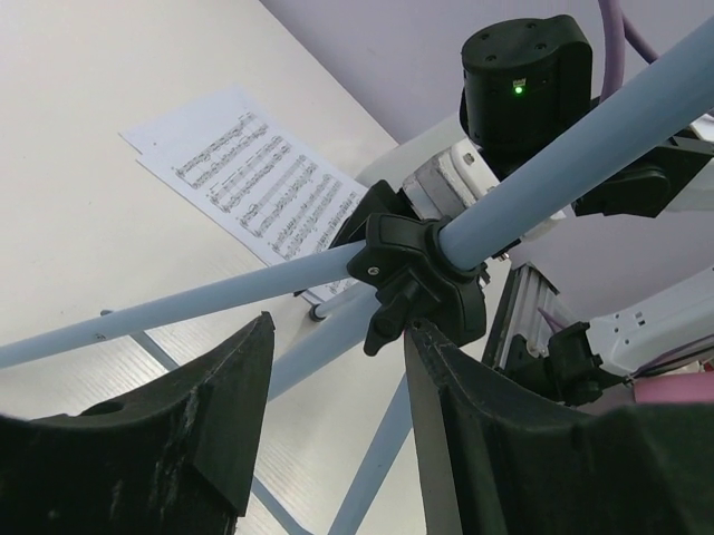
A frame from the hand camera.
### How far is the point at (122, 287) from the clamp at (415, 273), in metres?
0.314 m

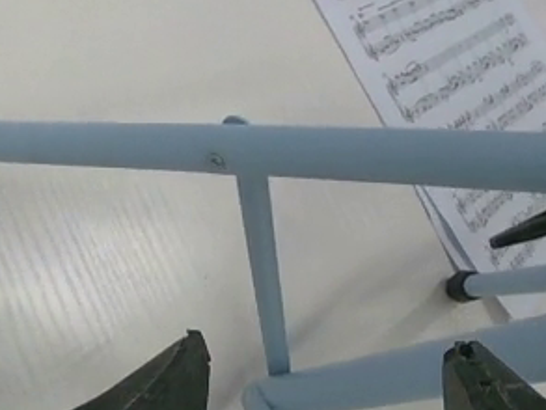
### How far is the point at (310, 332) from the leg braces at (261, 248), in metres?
0.139 m

